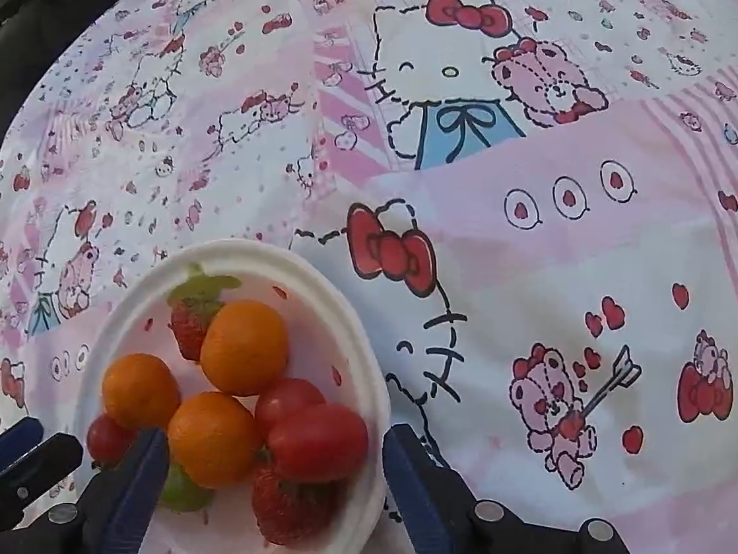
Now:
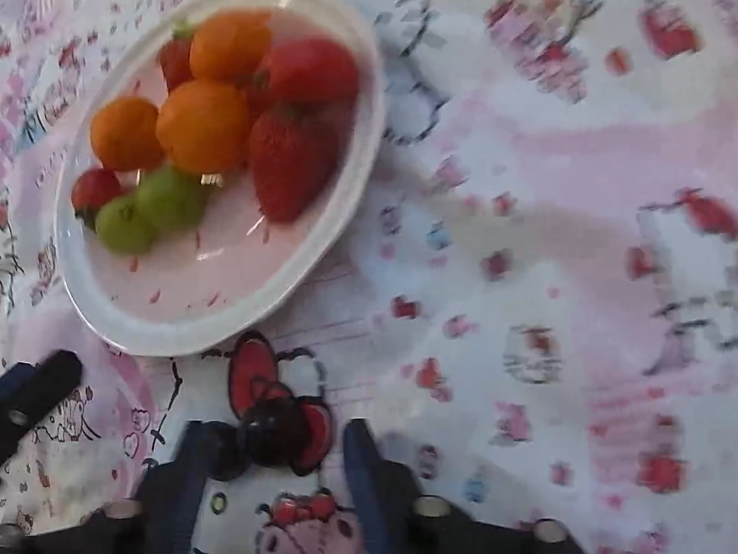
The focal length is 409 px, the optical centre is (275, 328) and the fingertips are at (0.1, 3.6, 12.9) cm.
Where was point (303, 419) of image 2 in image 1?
out of view
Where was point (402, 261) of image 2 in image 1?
out of view
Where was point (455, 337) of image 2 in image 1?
out of view
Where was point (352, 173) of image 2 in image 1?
[343, 547]
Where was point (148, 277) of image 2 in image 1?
[160, 530]
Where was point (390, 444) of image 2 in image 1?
out of view
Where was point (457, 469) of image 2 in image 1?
out of view
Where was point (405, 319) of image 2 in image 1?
out of view
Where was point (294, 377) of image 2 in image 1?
out of view
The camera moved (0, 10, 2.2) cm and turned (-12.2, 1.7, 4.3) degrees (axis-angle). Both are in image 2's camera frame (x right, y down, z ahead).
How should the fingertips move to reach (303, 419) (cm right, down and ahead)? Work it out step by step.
Same point in image 1: out of view, so can't triangulate
Depth by eye ≈ 14.4 cm
Right of the camera = (x − centre x) × depth / focal length = (303 − 275) × 14.4 / 409 = 1.0 cm
Down from the camera = (y − centre y) × depth / focal length = (419 − 328) × 14.4 / 409 = 3.2 cm
Offset = (right, down, depth) − fingertips = (1.0, 3.2, 14.4) − (0.1, 3.6, 12.9) = (0.9, -0.4, 1.5) cm
Between the fingers? no
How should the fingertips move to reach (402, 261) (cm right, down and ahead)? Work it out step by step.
Same point in image 1: out of view, so can't triangulate
Depth by eye ≈ 13.2 cm
Right of the camera ≈ 4.3 cm
Down from the camera ≈ -2.3 cm
Offset = (right, down, depth) − fingertips = (4.3, -2.3, 13.2) − (0.1, 3.6, 12.9) = (4.2, -5.9, 0.3) cm
Between the fingers? no
